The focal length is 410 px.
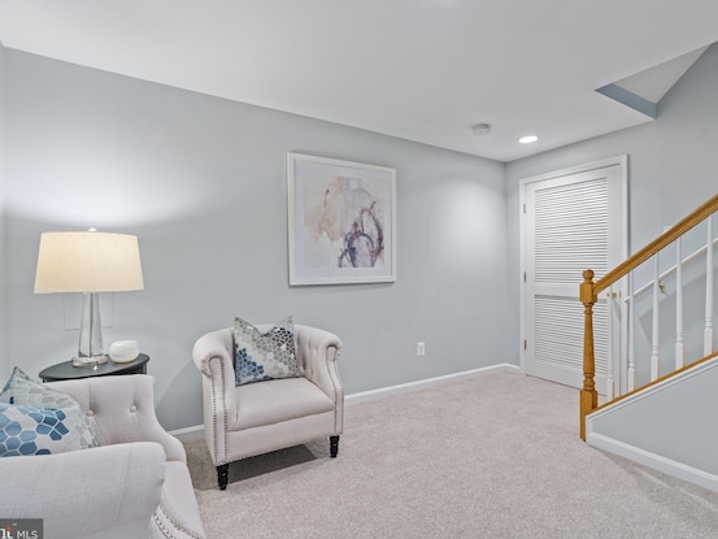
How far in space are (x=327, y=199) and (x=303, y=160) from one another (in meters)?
0.36

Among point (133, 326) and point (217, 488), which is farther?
point (133, 326)

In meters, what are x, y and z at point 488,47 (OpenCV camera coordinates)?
(0.70, -1.20, 2.18)

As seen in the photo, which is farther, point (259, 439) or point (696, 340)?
point (696, 340)

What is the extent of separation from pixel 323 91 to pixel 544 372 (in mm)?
3360

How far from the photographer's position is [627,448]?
236cm

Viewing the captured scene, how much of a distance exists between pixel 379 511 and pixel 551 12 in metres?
2.48

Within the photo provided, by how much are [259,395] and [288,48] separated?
1918mm

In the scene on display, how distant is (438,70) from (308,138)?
1.18 m

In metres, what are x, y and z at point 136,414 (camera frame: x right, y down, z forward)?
(-0.88, 0.58, 1.64)

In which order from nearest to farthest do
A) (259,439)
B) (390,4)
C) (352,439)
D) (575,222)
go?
1. (390,4)
2. (259,439)
3. (352,439)
4. (575,222)

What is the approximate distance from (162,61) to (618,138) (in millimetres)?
3554

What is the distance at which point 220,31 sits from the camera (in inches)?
81.2

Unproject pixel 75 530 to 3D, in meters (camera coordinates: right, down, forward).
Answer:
(-0.63, 0.58, 0.92)

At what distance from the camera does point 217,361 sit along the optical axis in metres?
2.16

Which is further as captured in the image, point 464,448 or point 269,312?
point 269,312

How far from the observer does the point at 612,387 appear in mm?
2628

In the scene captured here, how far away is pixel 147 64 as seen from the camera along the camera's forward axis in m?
2.40

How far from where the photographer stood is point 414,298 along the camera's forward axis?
3807 millimetres

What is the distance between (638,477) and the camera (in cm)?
216

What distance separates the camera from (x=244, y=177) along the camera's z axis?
296 cm

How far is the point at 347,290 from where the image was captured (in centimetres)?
342

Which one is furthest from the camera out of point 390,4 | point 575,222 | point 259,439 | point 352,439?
point 575,222
